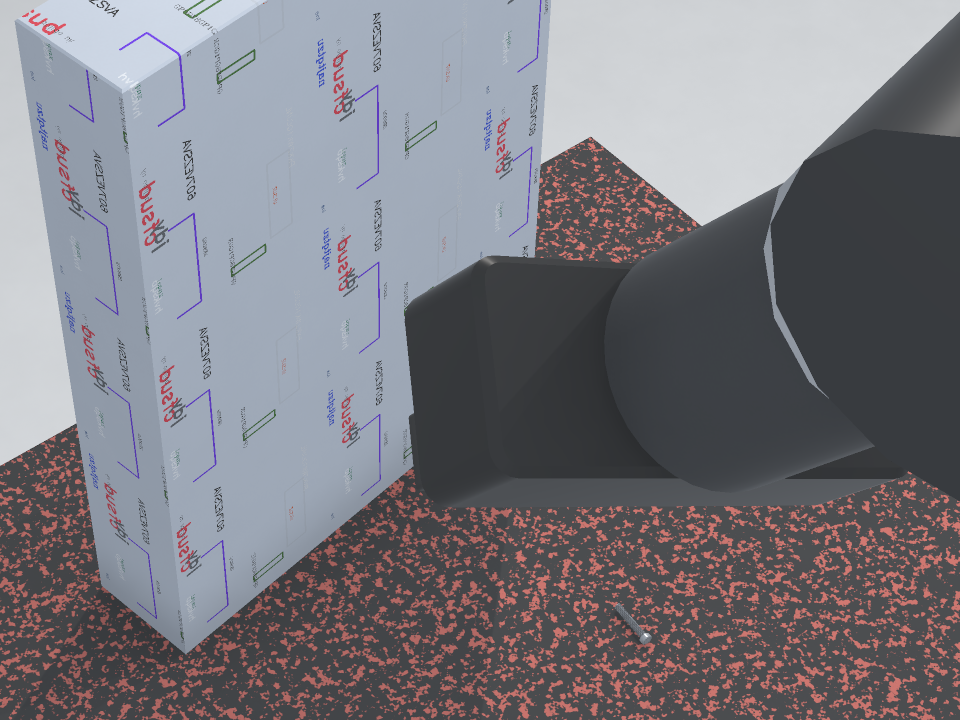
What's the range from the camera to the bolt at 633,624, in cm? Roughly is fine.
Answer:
Around 94 centimeters
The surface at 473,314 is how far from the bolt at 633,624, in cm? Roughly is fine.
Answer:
Around 36 centimeters
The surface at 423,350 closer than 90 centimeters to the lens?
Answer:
Yes
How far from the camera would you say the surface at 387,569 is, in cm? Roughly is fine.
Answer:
Around 96 centimeters
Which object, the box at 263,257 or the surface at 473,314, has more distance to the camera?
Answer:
The box at 263,257
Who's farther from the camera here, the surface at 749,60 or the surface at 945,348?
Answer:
The surface at 749,60
